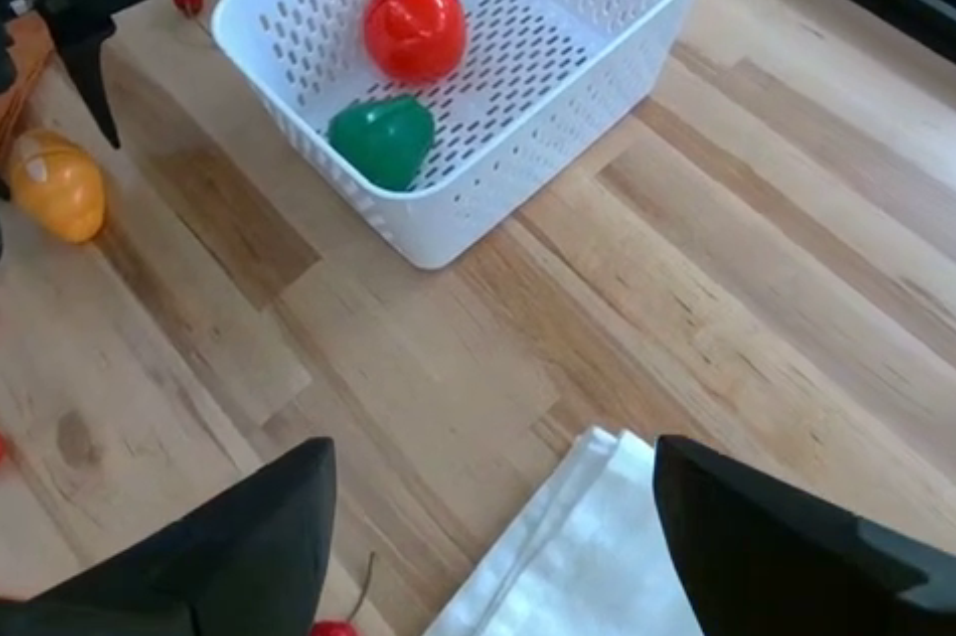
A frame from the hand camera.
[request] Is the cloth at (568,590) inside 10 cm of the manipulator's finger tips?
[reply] No
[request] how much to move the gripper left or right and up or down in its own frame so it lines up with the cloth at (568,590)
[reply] Right by 4.1 cm; down by 13.0 cm
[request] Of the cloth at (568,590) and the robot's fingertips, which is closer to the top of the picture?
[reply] The robot's fingertips
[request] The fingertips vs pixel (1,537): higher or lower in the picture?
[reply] Higher
